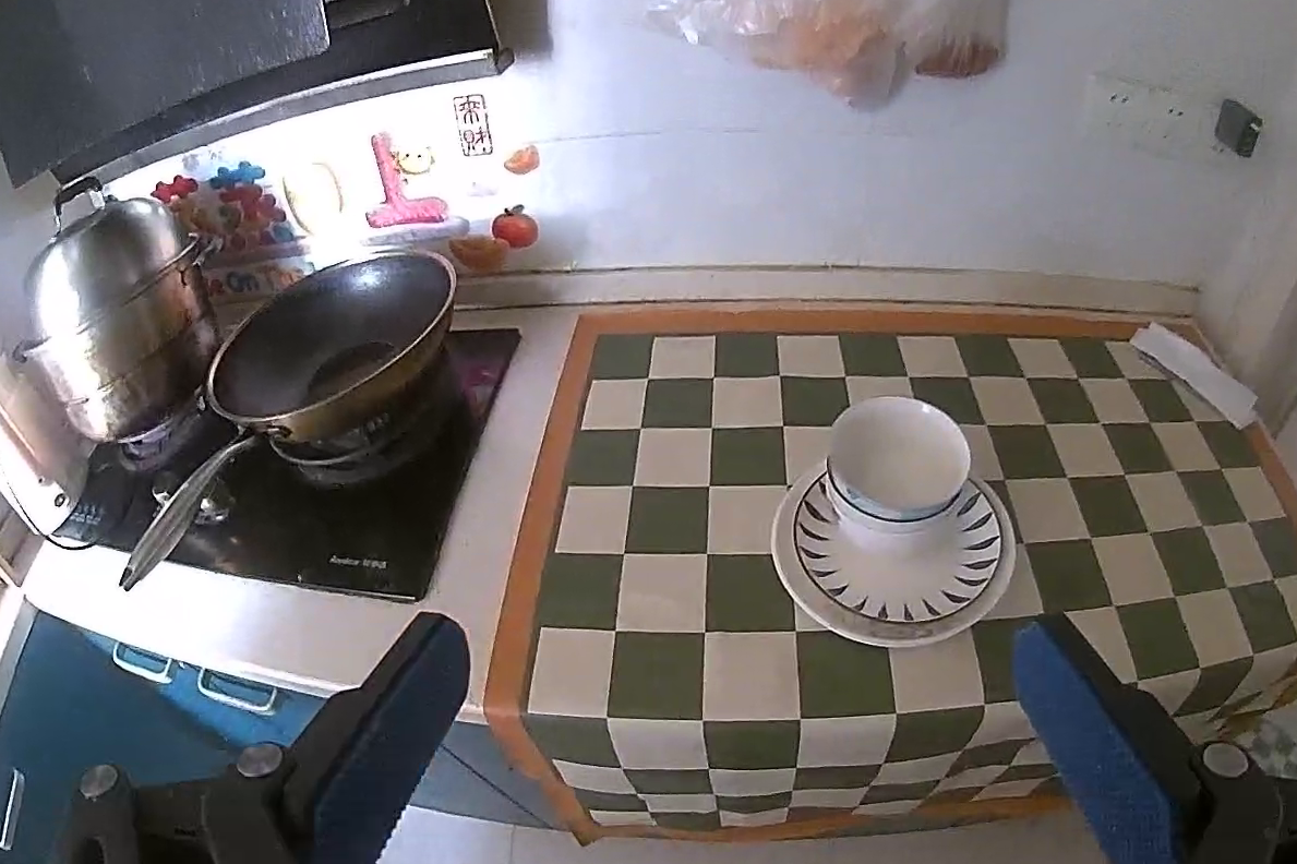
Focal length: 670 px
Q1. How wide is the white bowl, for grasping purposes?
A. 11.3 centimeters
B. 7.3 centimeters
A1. A. 11.3 centimeters

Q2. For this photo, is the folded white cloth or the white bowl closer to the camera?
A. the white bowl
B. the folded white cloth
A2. A. the white bowl

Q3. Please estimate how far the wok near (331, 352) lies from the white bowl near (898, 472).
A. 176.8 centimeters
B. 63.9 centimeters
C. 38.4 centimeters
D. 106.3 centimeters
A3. B. 63.9 centimeters

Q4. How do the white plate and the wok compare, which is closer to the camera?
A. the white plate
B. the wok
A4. A. the white plate

